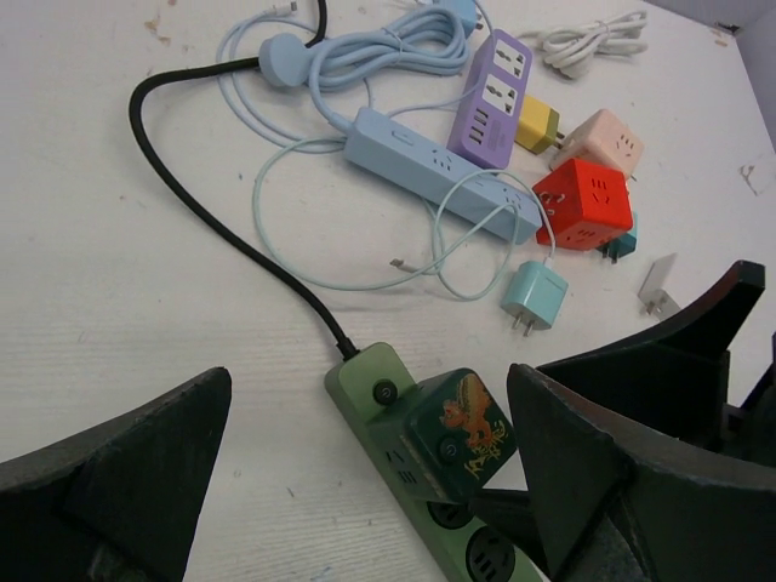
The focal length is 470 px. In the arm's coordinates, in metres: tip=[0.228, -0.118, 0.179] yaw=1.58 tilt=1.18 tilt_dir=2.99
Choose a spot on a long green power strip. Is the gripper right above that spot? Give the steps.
Long green power strip: at (352, 381)
Spot straight below the gripper: (279, 411)
Offset right in the image ~ 0.040 m
Offset up in the image ~ 0.018 m
Image right, in the arm's axes = (cos(yaw), sin(yaw)) = (cos(1.58), sin(1.58)) = (-0.009, 1.000)
Image up, in the arm's axes = (-sin(yaw), cos(yaw)) = (-1.000, -0.009)
Move = offset right * image right + offset up * image up = 0.040 * (-0.009, 1.000) + 0.018 * (-1.000, -0.009) = (-0.018, 0.040) m
Target = tip + move = (0.228, -0.118) + (-0.018, 0.040) = (0.210, -0.078) m
Distance to move = sqrt((-0.018)**2 + 0.040**2) = 0.044 m
Lined up (within 0.02 m)? 0.044 >= 0.02, so no
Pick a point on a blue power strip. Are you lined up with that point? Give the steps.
Blue power strip: at (386, 148)
Spot straight below the gripper: (279, 411)
Offset right in the image ~ 0.057 m
Offset up in the image ~ 0.187 m
Image right, in the arm's axes = (cos(yaw), sin(yaw)) = (cos(1.58), sin(1.58)) = (-0.009, 1.000)
Image up, in the arm's axes = (-sin(yaw), cos(yaw)) = (-1.000, -0.009)
Move = offset right * image right + offset up * image up = 0.057 * (-0.009, 1.000) + 0.187 * (-1.000, -0.009) = (-0.188, 0.055) m
Target = tip + move = (0.228, -0.118) + (-0.188, 0.055) = (0.040, -0.063) m
Distance to move = sqrt((-0.188)**2 + 0.055**2) = 0.196 m
Lined up (within 0.02 m)? 0.196 >= 0.02, so no
